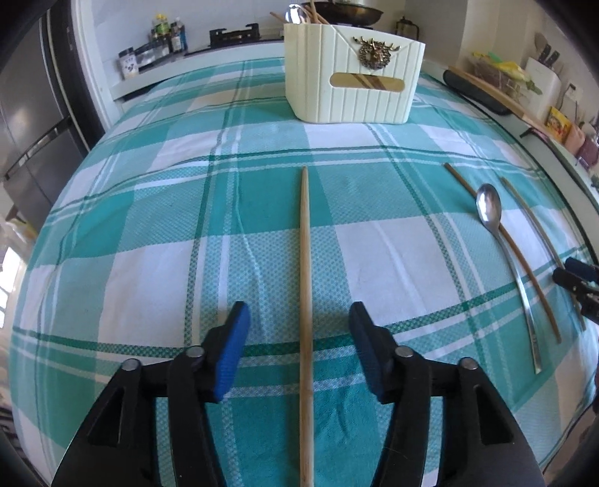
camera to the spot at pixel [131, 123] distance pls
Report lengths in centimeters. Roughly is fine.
31 cm
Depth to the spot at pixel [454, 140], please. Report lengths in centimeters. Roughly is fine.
25 cm
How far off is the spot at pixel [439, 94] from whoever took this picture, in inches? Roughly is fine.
16 in
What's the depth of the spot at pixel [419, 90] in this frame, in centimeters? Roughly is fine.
39 cm
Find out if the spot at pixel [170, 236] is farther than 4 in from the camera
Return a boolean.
true
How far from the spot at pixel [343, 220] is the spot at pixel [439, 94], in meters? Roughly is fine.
0.54 m
